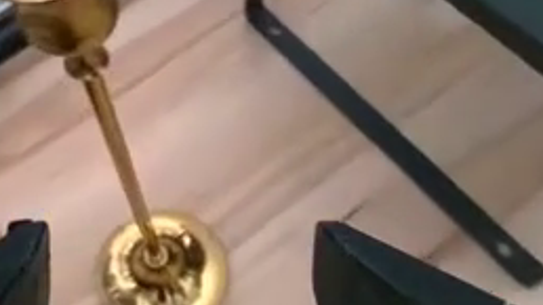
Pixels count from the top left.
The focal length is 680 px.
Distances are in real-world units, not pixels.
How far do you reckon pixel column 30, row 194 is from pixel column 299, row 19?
19.2 cm
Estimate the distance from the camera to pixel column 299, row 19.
42.4 cm
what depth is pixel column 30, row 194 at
36.4 cm
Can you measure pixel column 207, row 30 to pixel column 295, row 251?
14.7 cm
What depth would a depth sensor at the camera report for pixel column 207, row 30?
41.8 cm
